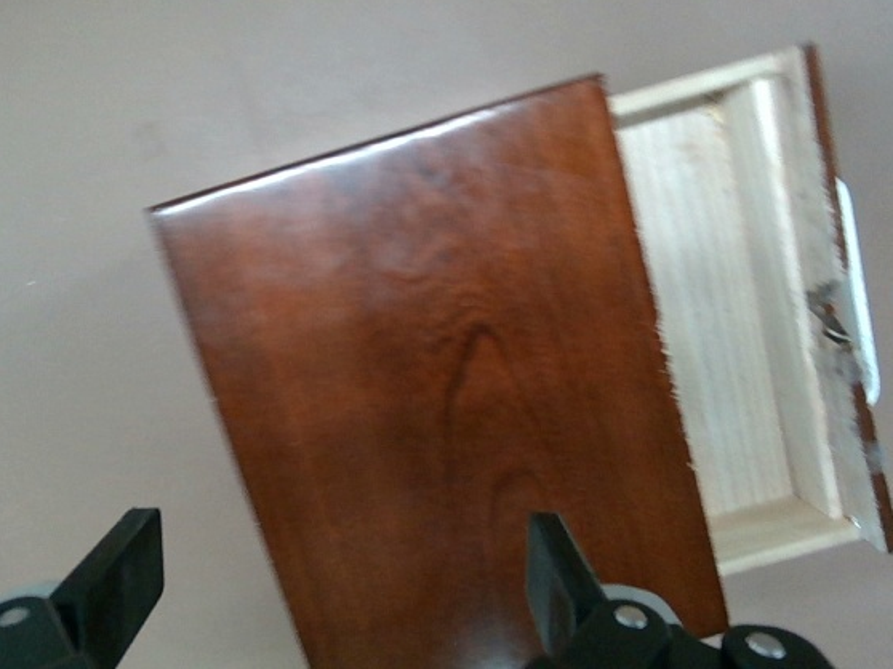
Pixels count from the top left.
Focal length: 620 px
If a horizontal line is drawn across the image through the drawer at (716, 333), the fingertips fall below it.
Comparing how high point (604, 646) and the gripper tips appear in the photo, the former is lower.
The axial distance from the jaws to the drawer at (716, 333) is 28 centimeters.
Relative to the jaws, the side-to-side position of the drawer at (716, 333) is 25 centimeters right.
